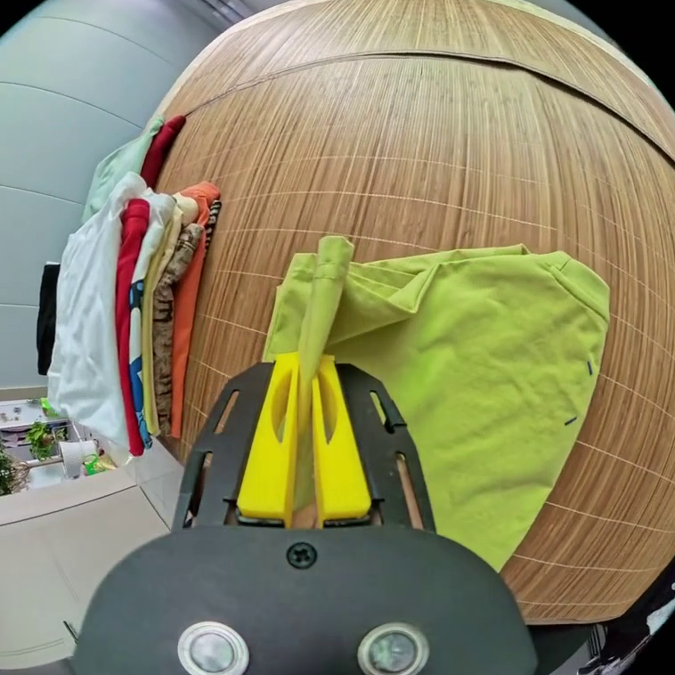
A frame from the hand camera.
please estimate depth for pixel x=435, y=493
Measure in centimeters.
17.3 centimeters

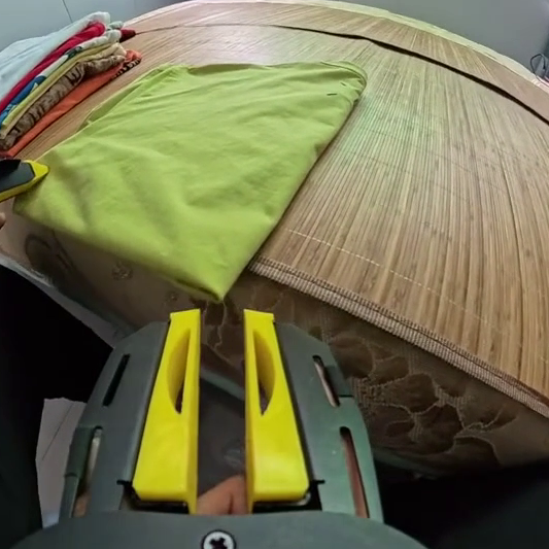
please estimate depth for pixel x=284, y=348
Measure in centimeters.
9.5 centimeters

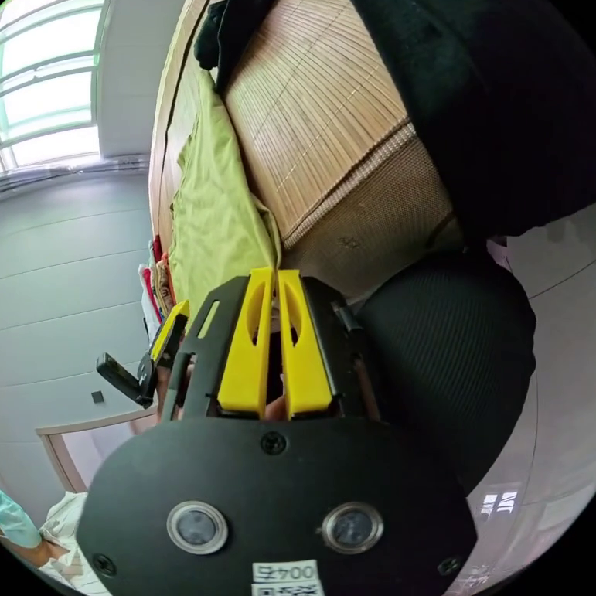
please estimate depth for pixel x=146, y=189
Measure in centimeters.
176.3 centimeters

